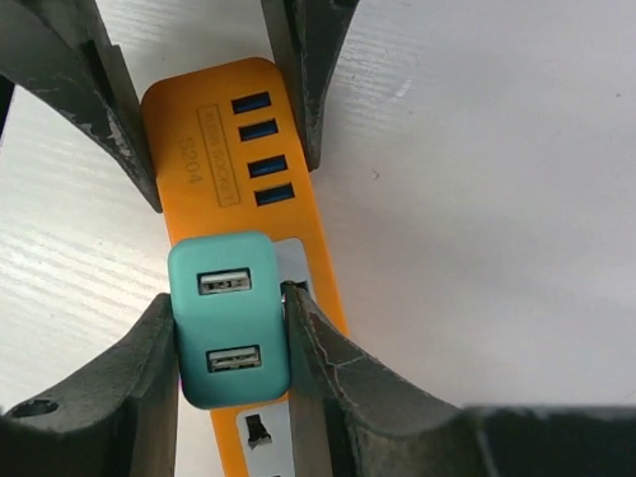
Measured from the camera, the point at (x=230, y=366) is twelve centimetres away.
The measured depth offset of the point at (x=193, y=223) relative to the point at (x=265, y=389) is five centimetres.
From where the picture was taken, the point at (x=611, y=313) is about twenty-two centimetres away.
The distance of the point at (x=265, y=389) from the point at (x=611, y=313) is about fifteen centimetres.
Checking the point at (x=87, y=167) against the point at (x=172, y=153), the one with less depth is the point at (x=172, y=153).
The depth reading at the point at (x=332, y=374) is nine centimetres.
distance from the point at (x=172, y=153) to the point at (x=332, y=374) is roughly eleven centimetres
